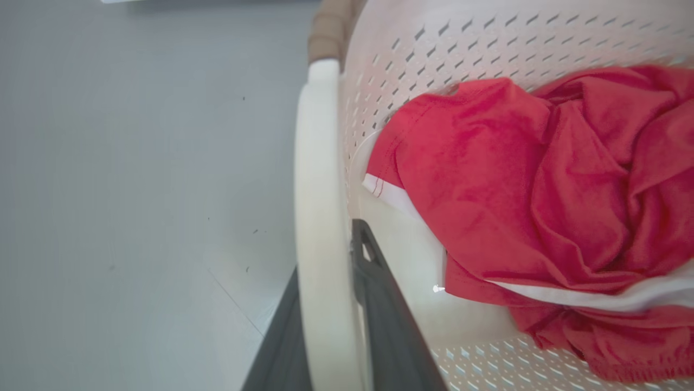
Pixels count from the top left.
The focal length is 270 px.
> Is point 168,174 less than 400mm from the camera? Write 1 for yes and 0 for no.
1
